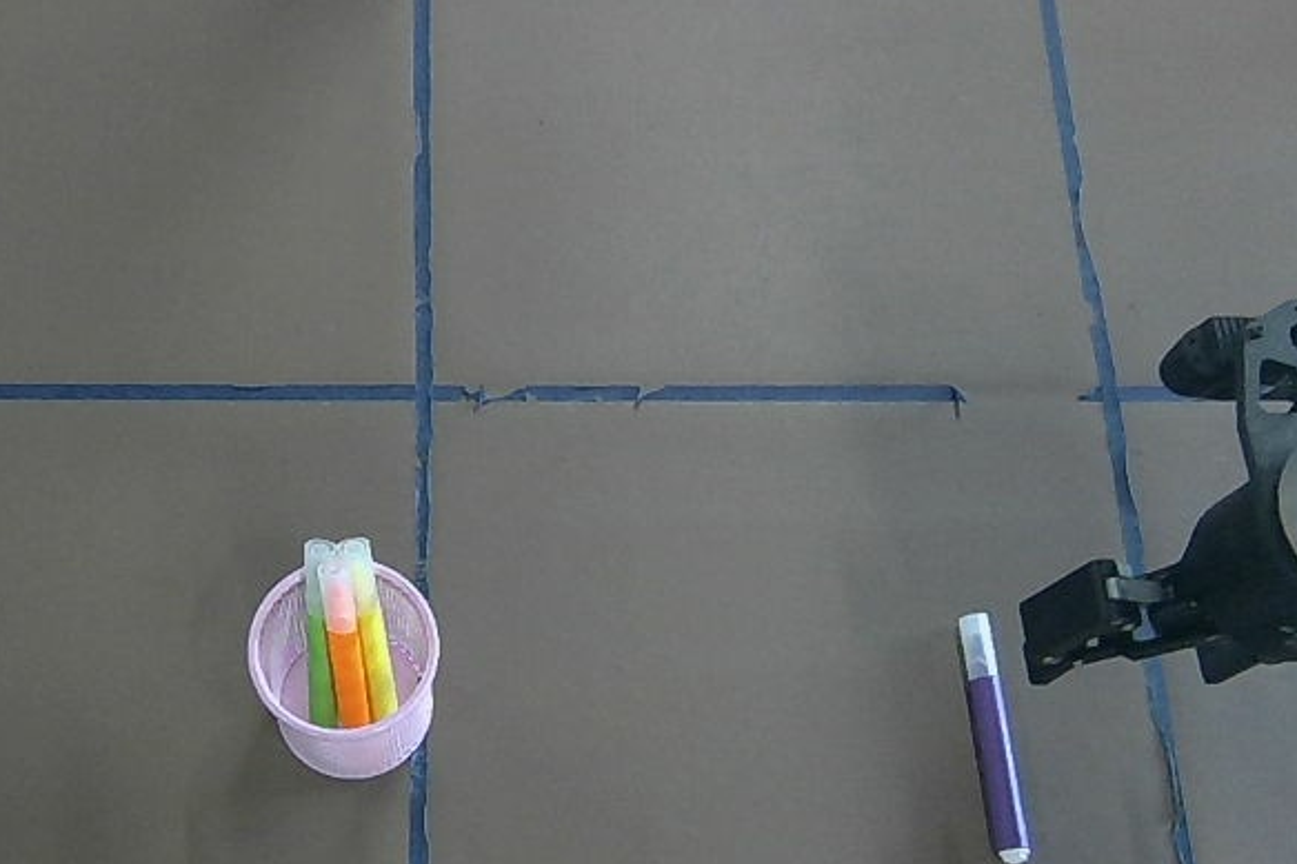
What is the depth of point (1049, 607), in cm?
68.0
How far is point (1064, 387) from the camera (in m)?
0.901
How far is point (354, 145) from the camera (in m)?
0.957
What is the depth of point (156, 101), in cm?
97.4
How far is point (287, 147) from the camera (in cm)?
96.0
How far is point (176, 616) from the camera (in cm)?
85.1
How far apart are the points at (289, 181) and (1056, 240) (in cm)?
46.5
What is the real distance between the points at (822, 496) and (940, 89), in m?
0.295
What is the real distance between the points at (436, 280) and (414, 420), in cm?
9.4
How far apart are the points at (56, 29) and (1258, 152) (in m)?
0.758
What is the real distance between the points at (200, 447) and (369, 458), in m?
0.097
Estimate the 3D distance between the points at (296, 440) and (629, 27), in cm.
35.3
